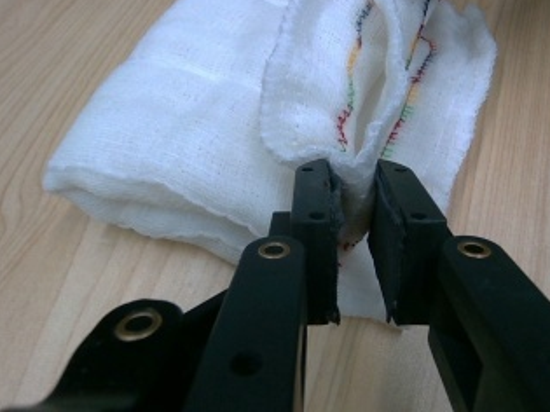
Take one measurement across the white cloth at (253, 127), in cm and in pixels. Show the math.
Physical span ≈ 13.9 cm
Edges: (74, 127), (472, 127)
Apparent span = 472 − 74 = 398 px
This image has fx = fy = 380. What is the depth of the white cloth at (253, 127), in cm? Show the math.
Depth = focal length × physical span / apparent span = 380 × 13.9 / 398 = 13.3 cm
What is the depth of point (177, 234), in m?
0.129
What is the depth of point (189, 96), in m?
0.125
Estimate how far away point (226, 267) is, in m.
0.133
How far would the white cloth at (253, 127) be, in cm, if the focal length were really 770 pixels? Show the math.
Depth = focal length × physical span / apparent span = 770 × 13.9 / 398 = 26.9 cm
